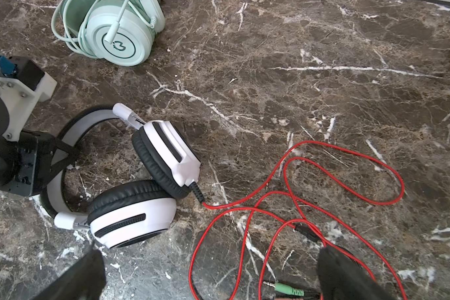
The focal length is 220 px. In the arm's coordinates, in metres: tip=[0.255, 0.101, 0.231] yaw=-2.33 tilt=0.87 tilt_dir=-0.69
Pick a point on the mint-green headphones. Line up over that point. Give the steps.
Mint-green headphones: at (95, 16)
Going straight down, the gripper lands at: (222, 240)
Error right in the picture ≈ -0.179 m
Error up in the picture ≈ 0.284 m
Picture right, in the arm's axes = (cos(yaw), sin(yaw)) = (cos(-2.33), sin(-2.33)) = (-0.688, -0.725)
Picture up, in the arm's axes = (-sin(yaw), cos(yaw)) = (0.725, -0.688)
Move = error right * picture right + error up * picture up = -0.179 * (-0.688, -0.725) + 0.284 * (0.725, -0.688) = (0.329, -0.066) m
Goal = tip + move = (0.255, 0.101) + (0.329, -0.066) = (0.584, 0.035) m
Distance to move = sqrt(0.329^2 + (-0.066)^2) = 0.336 m
Lined up before the move (within 0.02 m)? 0.336 >= 0.02, so no
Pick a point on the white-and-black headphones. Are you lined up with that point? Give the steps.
White-and-black headphones: at (132, 210)
Going straight down, the gripper lands at: (222, 240)
Error right in the picture ≈ -0.090 m
Error up in the picture ≈ 0.029 m
Picture right, in the arm's axes = (cos(yaw), sin(yaw)) = (cos(-2.33), sin(-2.33)) = (-0.688, -0.725)
Picture up, in the arm's axes = (-sin(yaw), cos(yaw)) = (0.725, -0.688)
Move = error right * picture right + error up * picture up = -0.090 * (-0.688, -0.725) + 0.029 * (0.725, -0.688) = (0.083, 0.045) m
Goal = tip + move = (0.255, 0.101) + (0.083, 0.045) = (0.338, 0.146) m
Distance to move = sqrt(0.083^2 + 0.045^2) = 0.094 m
Lined up (within 0.02 m)? 0.094 >= 0.02, so no
